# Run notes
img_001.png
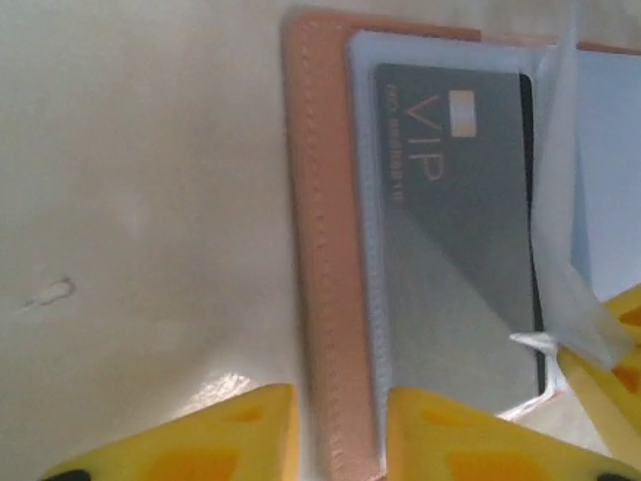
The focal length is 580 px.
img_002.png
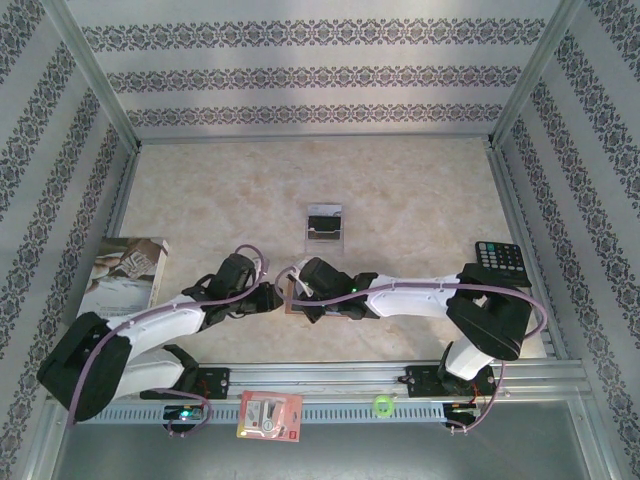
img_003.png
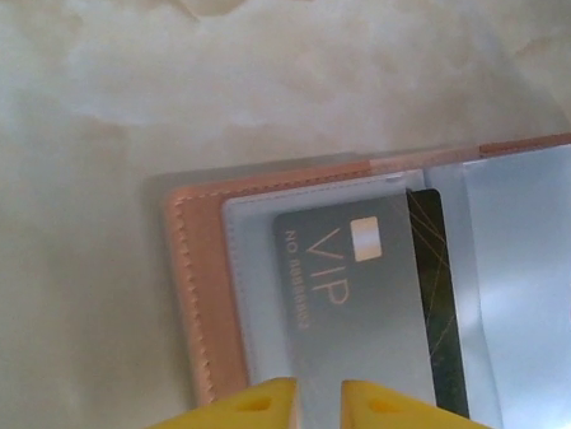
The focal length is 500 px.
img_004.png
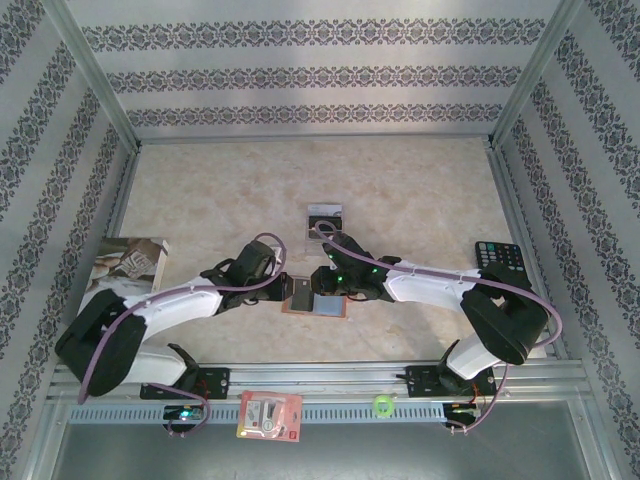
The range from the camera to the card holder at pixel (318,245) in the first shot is 4.8 in.
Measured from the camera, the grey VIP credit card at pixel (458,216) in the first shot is 5.3 in away.
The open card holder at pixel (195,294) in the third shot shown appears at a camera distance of 4.9 in.
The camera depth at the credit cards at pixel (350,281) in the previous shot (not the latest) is 5.2 in.
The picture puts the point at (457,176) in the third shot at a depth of 5.9 in.
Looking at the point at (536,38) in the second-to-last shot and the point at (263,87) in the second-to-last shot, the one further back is the point at (536,38) in the second-to-last shot.
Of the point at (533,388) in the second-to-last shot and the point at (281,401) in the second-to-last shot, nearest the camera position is the point at (281,401) in the second-to-last shot.
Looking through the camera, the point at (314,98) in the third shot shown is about 5.5 in away.
